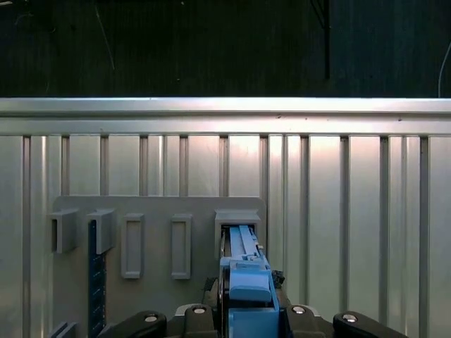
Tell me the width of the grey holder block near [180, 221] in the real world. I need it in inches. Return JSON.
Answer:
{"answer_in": 0.7}
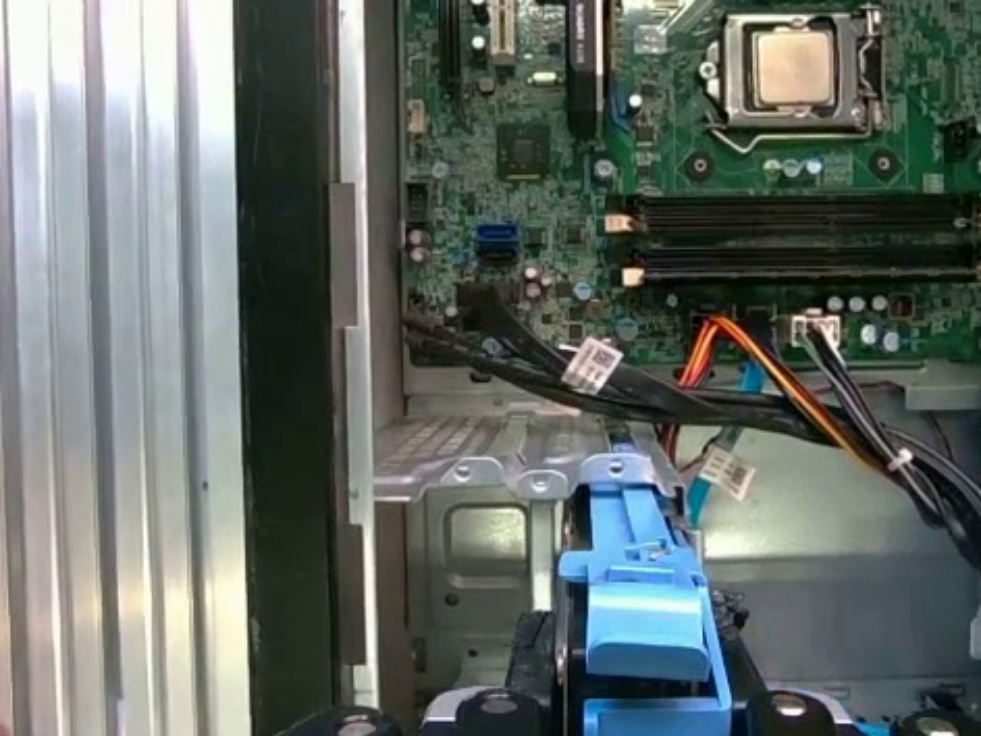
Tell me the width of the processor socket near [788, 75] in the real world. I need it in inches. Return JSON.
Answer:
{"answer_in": 1.9}
